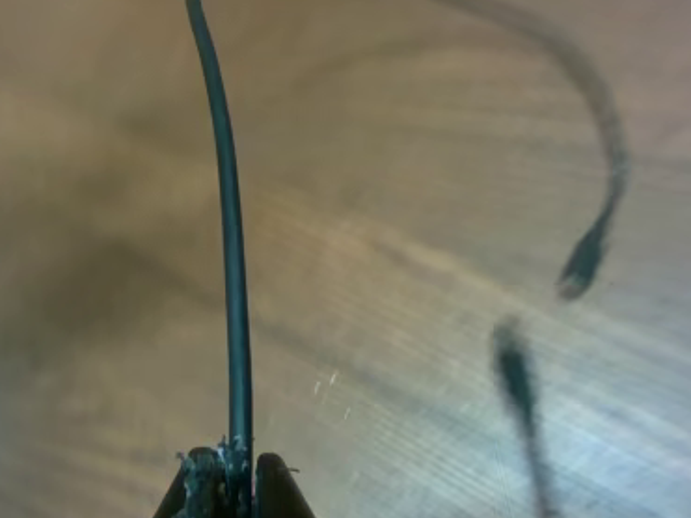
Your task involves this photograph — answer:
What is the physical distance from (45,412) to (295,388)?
158mm

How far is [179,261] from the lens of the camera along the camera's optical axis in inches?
14.25

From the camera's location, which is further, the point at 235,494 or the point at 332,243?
the point at 332,243

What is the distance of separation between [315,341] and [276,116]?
155mm

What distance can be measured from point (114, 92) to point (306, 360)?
26.3cm

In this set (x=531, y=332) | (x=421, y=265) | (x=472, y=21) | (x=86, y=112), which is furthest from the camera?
(x=86, y=112)

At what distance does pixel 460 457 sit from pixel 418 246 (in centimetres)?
10.8

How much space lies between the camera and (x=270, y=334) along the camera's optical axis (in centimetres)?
33.0

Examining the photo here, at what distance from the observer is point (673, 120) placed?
13.01 inches

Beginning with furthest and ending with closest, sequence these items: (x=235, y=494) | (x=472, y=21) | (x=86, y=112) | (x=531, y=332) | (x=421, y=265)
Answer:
(x=86, y=112), (x=472, y=21), (x=421, y=265), (x=531, y=332), (x=235, y=494)

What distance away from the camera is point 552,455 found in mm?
279

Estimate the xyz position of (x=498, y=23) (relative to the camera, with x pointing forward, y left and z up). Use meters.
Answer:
(0.380, -0.090, 0.142)

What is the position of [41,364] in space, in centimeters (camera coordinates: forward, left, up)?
(35.4, 19.0, -6.6)

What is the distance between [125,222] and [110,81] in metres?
0.131

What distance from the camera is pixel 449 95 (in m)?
0.367

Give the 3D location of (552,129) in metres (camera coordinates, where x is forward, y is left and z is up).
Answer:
(0.343, -0.108, 0.069)

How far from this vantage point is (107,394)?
0.336 metres

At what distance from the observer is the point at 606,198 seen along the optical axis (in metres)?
0.321

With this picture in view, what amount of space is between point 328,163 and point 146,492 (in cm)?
21.3

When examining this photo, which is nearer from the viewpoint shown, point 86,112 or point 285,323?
point 285,323

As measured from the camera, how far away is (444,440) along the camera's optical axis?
29.0 cm

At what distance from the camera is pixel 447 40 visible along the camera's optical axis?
15.09 inches

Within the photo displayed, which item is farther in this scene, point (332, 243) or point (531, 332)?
point (332, 243)
